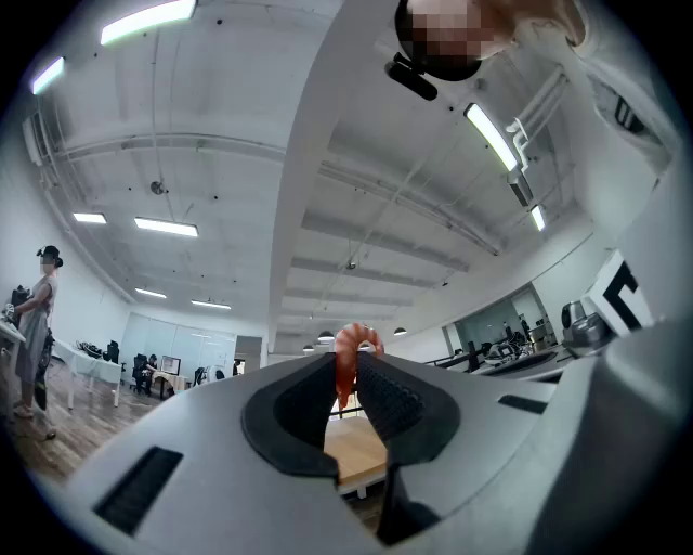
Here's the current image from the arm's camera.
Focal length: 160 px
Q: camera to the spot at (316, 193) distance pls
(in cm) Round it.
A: 258
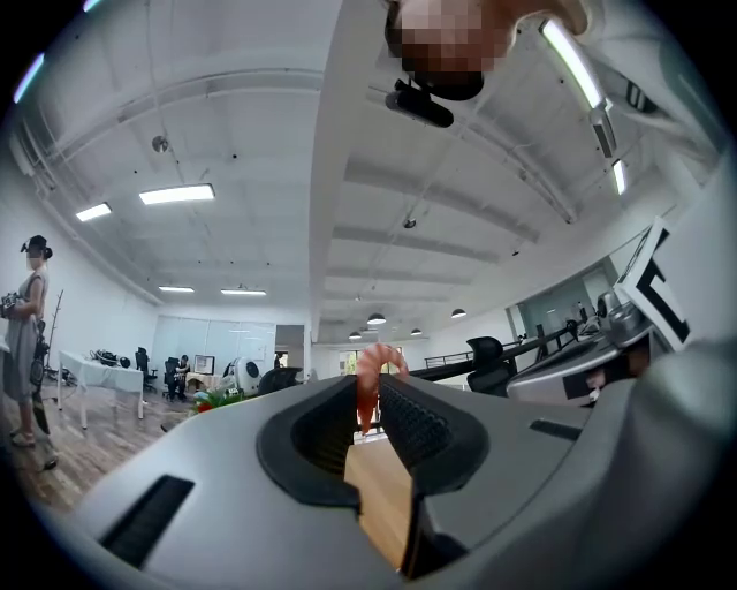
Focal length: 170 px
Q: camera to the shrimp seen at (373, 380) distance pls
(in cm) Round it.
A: 11
